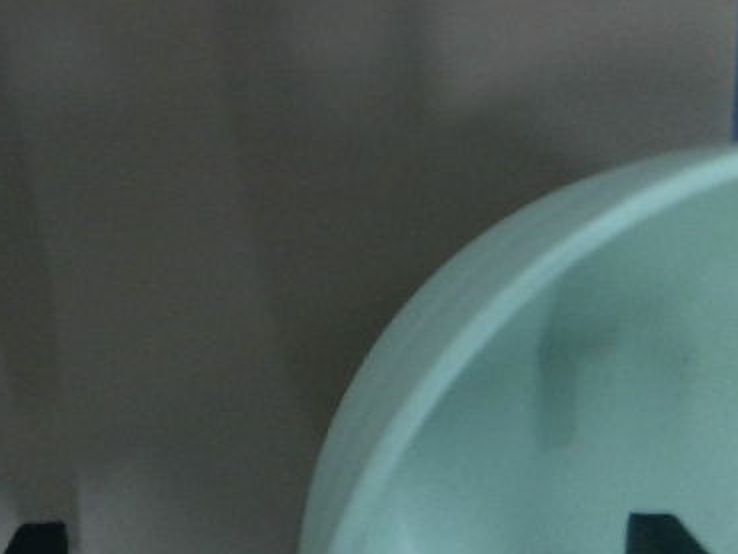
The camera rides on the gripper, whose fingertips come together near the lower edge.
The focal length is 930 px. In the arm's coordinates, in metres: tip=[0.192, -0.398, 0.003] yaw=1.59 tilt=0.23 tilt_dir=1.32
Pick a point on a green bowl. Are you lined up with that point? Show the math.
Green bowl: pixel (671, 339)
Going straight down, the gripper lands at: (341, 540)
Gap right in the image ≈ 0.064 m
Gap up in the image ≈ 0.030 m
Image right, in the arm's axes = (cos(yaw), sin(yaw)) = (cos(1.59), sin(1.59)) = (-0.019, 1.000)
Image up, in the arm's axes = (-sin(yaw), cos(yaw)) = (-1.000, -0.019)
Move = gap right · image right + gap up · image up = 0.064 · (-0.019, 1.000) + 0.030 · (-1.000, -0.019) = (-0.031, 0.063) m
Goal = tip + move = (0.192, -0.398) + (-0.031, 0.063) = (0.161, -0.335) m
Length of the move = √((-0.031)² + 0.063²) = 0.070 m
Lined up (within 0.02 m)? 0.070 ≥ 0.02, so no
